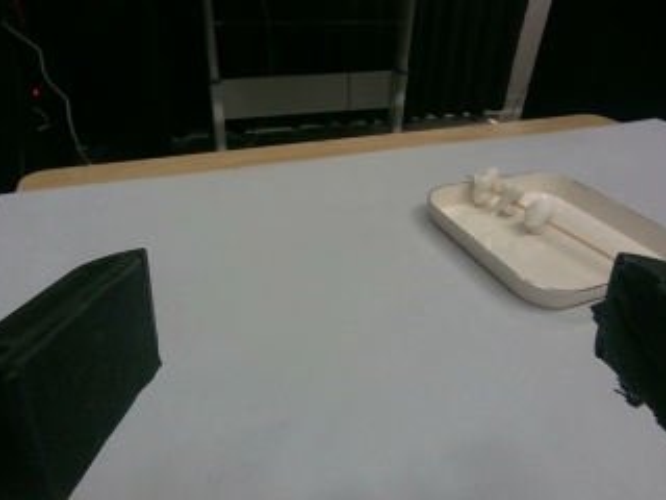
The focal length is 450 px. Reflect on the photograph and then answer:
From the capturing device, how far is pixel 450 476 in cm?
19.2

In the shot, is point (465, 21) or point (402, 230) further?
point (465, 21)

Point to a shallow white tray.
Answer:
(558,286)

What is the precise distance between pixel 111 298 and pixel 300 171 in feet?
1.240

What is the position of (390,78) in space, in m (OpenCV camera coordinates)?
(0.229, -0.687, 1.807)

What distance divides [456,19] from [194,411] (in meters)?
2.366

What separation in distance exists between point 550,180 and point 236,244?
0.289 m

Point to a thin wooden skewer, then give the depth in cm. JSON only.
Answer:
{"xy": [579, 238], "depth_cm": 35.0}

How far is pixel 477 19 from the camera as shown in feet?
7.200

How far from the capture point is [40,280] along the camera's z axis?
0.949 ft

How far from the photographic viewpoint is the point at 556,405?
223mm

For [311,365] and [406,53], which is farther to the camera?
[406,53]

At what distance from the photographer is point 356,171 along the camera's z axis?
448mm

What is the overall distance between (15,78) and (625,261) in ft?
4.788

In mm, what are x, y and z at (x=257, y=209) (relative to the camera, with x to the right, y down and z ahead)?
(-64, -34, 378)

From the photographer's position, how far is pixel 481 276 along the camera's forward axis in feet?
1.023

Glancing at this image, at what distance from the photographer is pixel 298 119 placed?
216.5 centimetres

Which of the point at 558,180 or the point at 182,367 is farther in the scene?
the point at 558,180

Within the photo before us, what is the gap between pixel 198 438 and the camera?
0.201 m
